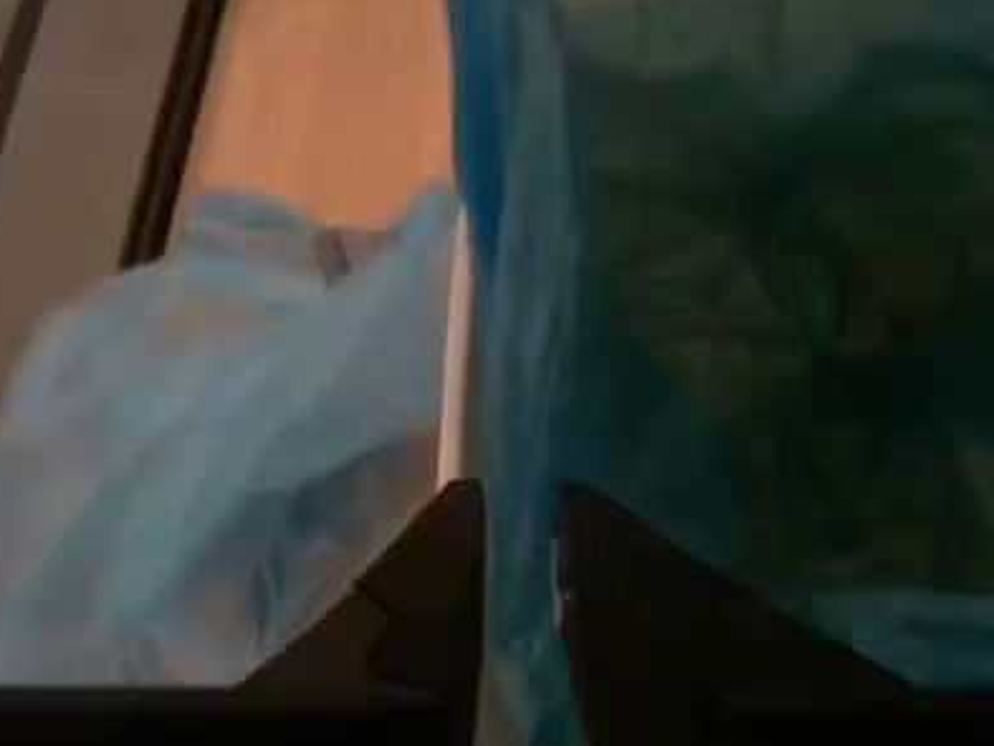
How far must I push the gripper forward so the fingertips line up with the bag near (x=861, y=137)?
10.2 centimetres
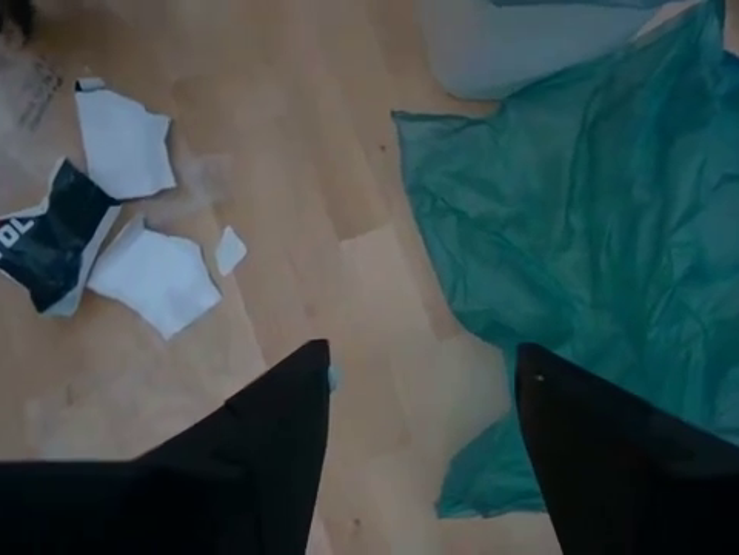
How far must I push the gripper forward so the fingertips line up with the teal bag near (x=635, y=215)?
24.5 centimetres
